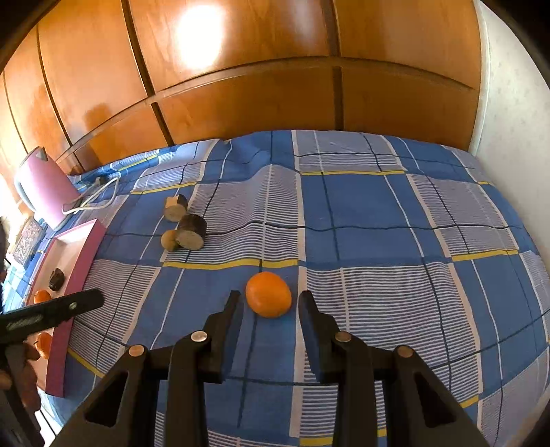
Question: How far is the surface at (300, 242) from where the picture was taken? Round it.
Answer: Roughly 22 cm.

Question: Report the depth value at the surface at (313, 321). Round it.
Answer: Roughly 9 cm.

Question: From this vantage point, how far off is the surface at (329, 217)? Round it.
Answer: Roughly 24 cm.

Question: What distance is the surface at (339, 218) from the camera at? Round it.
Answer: Roughly 23 cm.

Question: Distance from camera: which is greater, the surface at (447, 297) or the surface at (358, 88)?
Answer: The surface at (358, 88).

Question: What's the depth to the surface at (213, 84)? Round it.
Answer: Roughly 33 cm.

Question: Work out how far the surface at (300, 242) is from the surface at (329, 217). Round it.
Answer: Roughly 5 cm.

